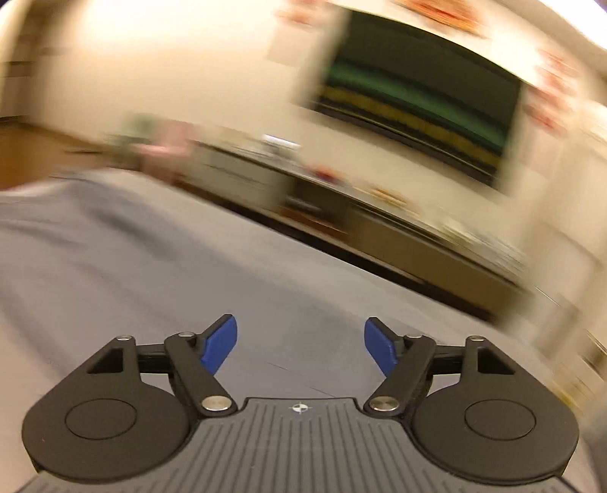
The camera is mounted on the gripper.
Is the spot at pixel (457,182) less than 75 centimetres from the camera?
no
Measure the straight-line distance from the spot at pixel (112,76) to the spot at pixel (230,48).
161 centimetres
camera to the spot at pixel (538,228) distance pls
149 centimetres
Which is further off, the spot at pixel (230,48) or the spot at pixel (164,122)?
the spot at pixel (164,122)
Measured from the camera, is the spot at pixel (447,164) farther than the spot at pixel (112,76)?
no
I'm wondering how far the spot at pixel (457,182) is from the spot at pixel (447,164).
14 centimetres
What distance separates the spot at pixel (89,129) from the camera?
249 centimetres
